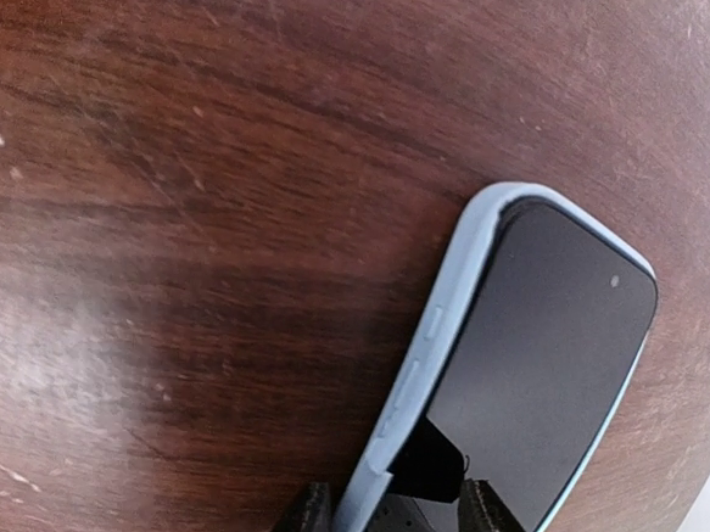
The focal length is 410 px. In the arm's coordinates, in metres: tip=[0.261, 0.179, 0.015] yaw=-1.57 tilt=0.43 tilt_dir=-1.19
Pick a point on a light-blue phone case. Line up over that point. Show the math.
Light-blue phone case: at (470, 267)
Going straight down, the gripper lands at: (397, 503)
Error right in the picture ≈ 0.015 m
Error up in the picture ≈ 0.058 m
Picture right, in the arm's axes = (cos(yaw), sin(yaw)) = (cos(-1.57), sin(-1.57)) = (0.001, -1.000)
Picture up, in the arm's axes = (-sin(yaw), cos(yaw)) = (1.000, 0.001)
Move = error right × picture right + error up × picture up = 0.015 × (0.001, -1.000) + 0.058 × (1.000, 0.001) = (0.058, -0.015) m
Target = tip + move = (0.261, 0.179) + (0.058, -0.015) = (0.319, 0.164) m
Distance to move = √(0.058² + (-0.015)²) = 0.060 m
Already lined up (within 0.02 m)? 0.060 ≥ 0.02, so no
